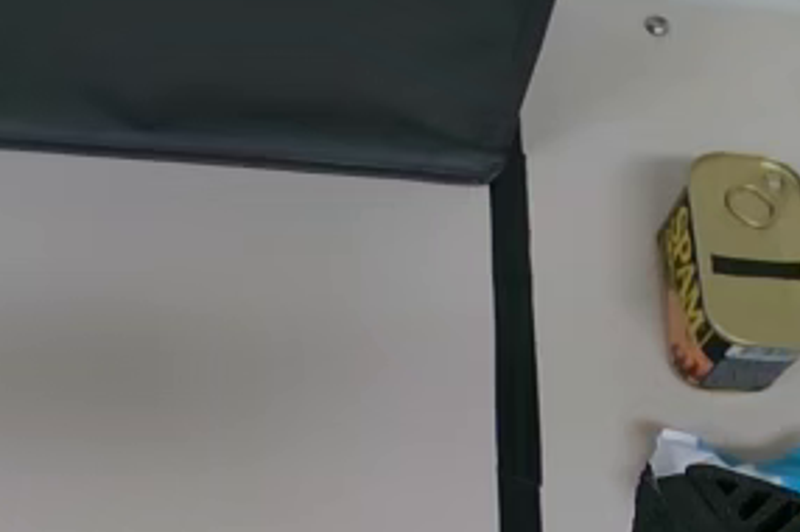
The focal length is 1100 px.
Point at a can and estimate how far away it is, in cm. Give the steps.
Location: (739, 242)
Edge pixels: (731, 155), (755, 389)
Span in pixels = sqrt((755 - 731)**2 + (389 - 155)**2) = 235 px
Actual span ~ 10.6 cm
Depth = focal length * actual span / span in pixels = 1100 * 10.6 / 235 = 49.6 cm
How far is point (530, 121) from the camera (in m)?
0.553
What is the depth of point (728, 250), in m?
0.475
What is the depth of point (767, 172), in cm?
49.2
